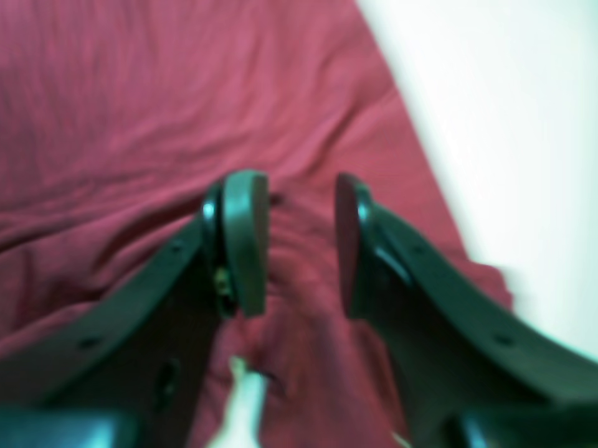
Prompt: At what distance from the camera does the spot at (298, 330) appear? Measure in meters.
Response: 0.169

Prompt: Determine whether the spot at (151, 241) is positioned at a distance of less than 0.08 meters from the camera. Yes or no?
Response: no

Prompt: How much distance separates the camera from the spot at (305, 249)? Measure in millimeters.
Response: 183

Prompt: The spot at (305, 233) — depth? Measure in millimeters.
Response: 186

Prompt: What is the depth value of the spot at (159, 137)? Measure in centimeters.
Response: 18.8

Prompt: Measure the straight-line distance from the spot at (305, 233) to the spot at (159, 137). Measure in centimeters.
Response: 9.6

